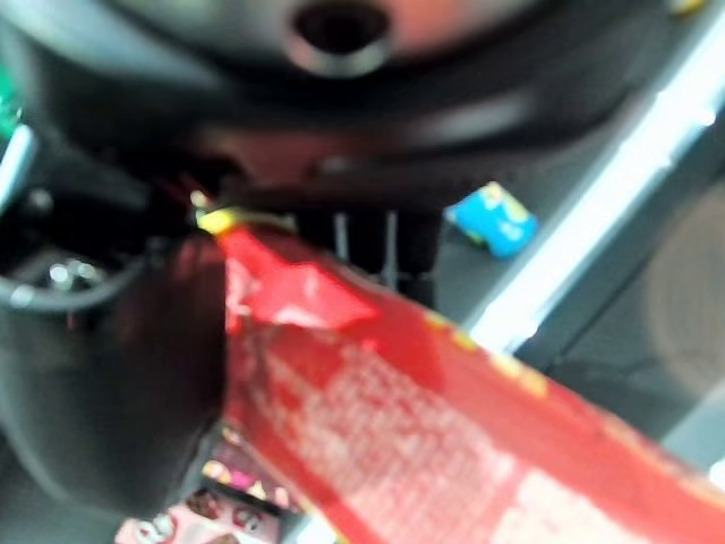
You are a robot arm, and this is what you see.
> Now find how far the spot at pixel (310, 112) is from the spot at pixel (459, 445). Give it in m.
0.072 m
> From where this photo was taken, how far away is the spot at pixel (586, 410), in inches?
3.2 in
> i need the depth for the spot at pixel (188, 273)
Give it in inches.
2.5 in
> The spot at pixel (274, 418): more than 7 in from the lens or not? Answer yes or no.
no
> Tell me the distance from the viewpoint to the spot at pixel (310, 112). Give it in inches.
1.9 in
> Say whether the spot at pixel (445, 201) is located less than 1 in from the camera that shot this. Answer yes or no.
no
